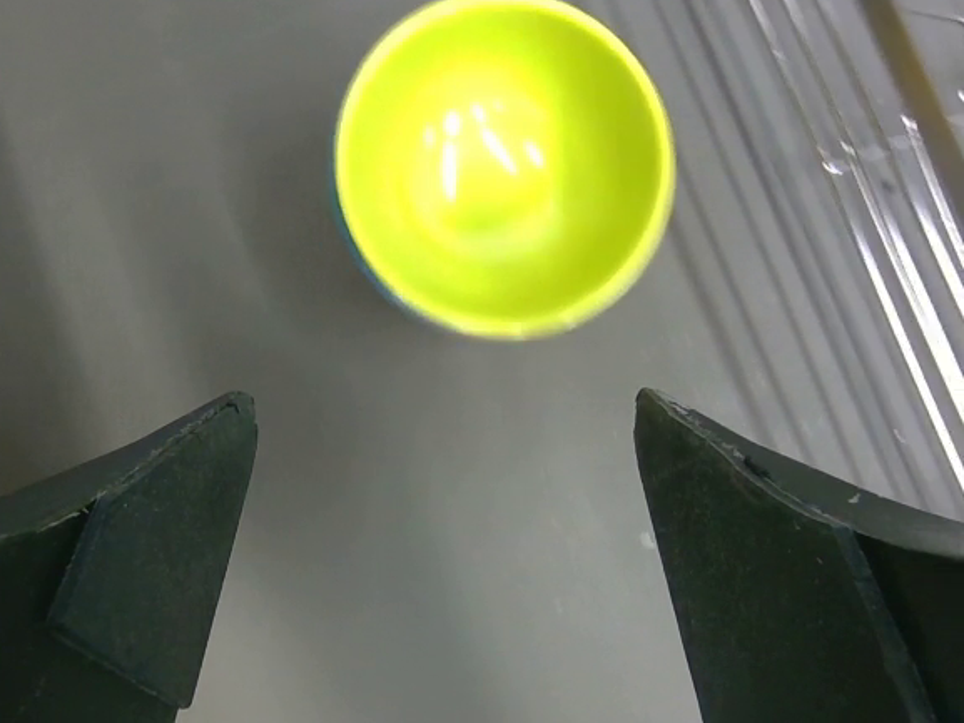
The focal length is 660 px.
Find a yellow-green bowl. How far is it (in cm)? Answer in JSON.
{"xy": [505, 154], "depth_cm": 26.1}
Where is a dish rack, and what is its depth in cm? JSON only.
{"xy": [809, 142], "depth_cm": 31.4}
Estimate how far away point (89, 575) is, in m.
0.081
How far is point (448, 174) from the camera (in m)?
0.261
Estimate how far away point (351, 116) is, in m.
0.218
